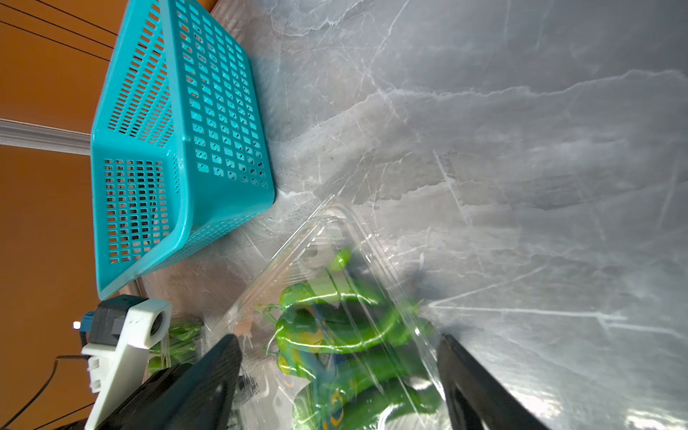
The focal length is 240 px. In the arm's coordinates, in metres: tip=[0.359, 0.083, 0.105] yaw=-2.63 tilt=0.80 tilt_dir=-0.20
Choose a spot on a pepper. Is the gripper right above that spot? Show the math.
Pepper: at (330, 288)
Where the gripper would land: (422, 291)
Error right in the picture ~ -0.071 m
Error up in the picture ~ -0.007 m
Picture right, in the arm's axes = (cos(yaw), sin(yaw)) = (cos(-2.63), sin(-2.63)) = (-0.872, -0.490)
Picture up, in the arm's axes = (-sin(yaw), cos(yaw)) = (0.490, -0.872)
Move = error right * picture right + error up * picture up = -0.071 * (-0.872, -0.490) + (-0.007) * (0.490, -0.872) = (0.058, 0.041) m
New position = tip + move = (0.359, 0.083) + (0.058, 0.041) = (0.417, 0.124) m
Distance to move = sqrt(0.058**2 + 0.041**2) = 0.071 m
Lined up (within 0.02 m)? 0.071 >= 0.02, so no
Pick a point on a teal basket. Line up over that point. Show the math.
Teal basket: at (182, 175)
Where the gripper would land: (422, 291)
Error right in the picture ~ -0.132 m
Error up in the picture ~ 0.075 m
Picture right, in the arm's axes = (cos(yaw), sin(yaw)) = (cos(-2.63), sin(-2.63)) = (-0.872, -0.490)
Picture up, in the arm's axes = (-sin(yaw), cos(yaw)) = (0.490, -0.872)
Move = error right * picture right + error up * picture up = -0.132 * (-0.872, -0.490) + 0.075 * (0.490, -0.872) = (0.152, -0.001) m
New position = tip + move = (0.359, 0.083) + (0.152, -0.001) = (0.511, 0.082) m
Distance to move = sqrt(0.152**2 + (-0.001)**2) = 0.152 m
Already lined up (within 0.02 m)? 0.152 >= 0.02, so no
